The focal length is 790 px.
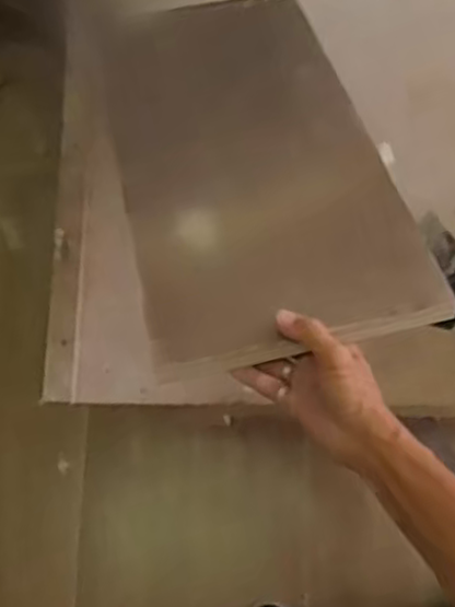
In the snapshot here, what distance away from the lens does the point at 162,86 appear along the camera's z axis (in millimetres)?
881

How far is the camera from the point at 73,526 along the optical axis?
142.2cm

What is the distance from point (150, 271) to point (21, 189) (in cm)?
98.4

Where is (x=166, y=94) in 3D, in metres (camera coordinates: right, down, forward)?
(-0.063, -0.220, 0.863)

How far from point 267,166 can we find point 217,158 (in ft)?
0.17

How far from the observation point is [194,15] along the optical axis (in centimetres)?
101.2

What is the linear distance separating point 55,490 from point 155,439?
21.8cm

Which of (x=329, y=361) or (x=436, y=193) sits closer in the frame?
(x=329, y=361)

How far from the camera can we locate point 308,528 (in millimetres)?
1337

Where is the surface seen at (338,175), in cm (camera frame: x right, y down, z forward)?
(10.4, -11.7, 73.5)

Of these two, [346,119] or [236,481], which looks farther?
[236,481]

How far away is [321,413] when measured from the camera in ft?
1.97

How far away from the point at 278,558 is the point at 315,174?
828 millimetres

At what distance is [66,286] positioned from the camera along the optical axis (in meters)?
0.93

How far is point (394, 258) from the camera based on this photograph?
26.07 inches

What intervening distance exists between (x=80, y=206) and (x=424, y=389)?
458 millimetres

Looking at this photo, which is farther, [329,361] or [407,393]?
[407,393]

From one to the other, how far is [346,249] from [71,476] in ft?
2.93

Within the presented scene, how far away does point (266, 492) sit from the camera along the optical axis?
1.36 m

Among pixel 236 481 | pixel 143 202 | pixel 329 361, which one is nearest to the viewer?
pixel 329 361

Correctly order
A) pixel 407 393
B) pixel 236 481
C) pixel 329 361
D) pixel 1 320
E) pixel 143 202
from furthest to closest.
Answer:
pixel 1 320
pixel 236 481
pixel 407 393
pixel 143 202
pixel 329 361

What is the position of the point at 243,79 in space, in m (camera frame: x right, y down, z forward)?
(0.019, -0.240, 0.870)

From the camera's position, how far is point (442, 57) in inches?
38.67
